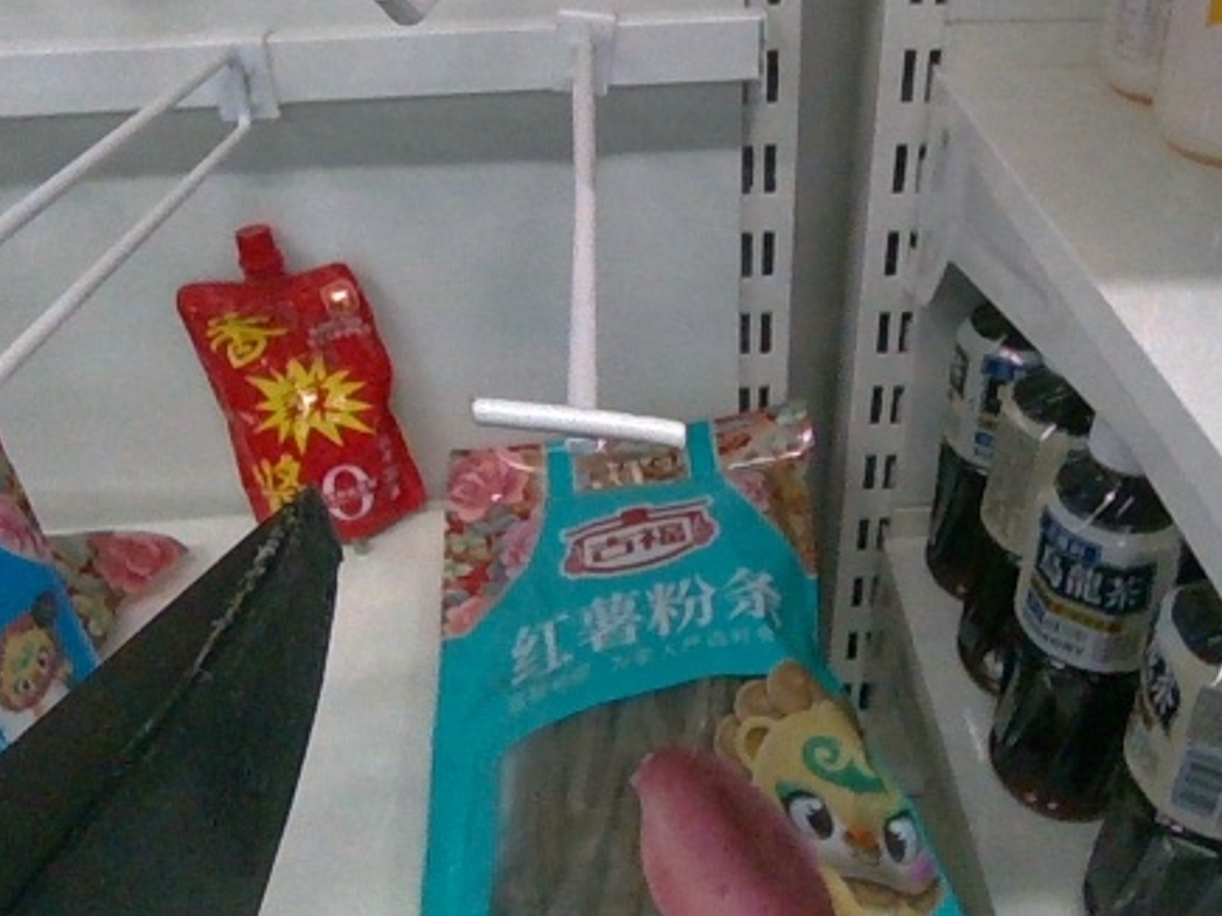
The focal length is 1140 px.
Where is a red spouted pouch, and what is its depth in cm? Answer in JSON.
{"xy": [287, 347], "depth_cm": 55.7}
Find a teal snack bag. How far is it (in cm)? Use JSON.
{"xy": [655, 771], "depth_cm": 41.9}
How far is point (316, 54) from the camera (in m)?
0.469
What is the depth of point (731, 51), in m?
0.496
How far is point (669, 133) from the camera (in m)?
0.543
